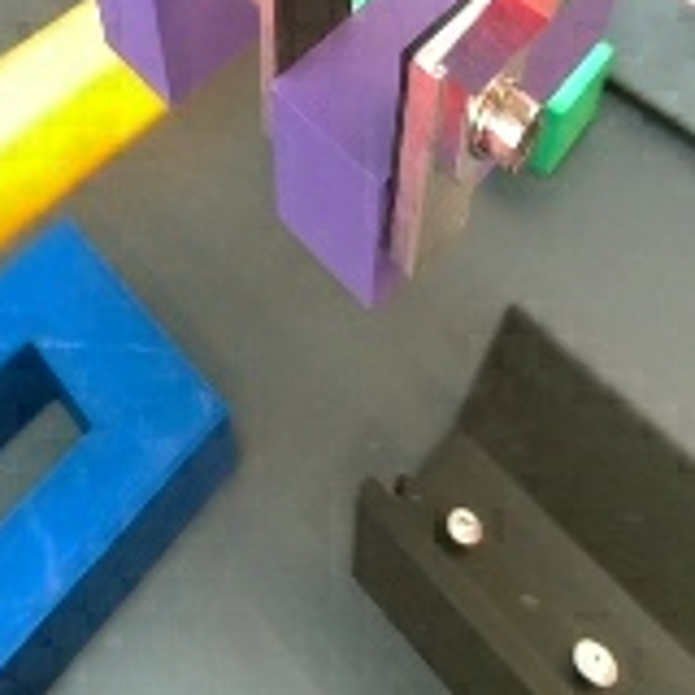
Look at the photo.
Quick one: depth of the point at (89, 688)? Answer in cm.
22.0
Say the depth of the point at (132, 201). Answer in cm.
31.2
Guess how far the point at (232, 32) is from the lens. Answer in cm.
19.1
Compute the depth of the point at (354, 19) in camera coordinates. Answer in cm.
15.4
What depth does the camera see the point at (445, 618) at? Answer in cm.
19.6
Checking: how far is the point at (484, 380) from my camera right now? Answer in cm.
25.1
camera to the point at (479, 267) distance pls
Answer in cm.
30.0
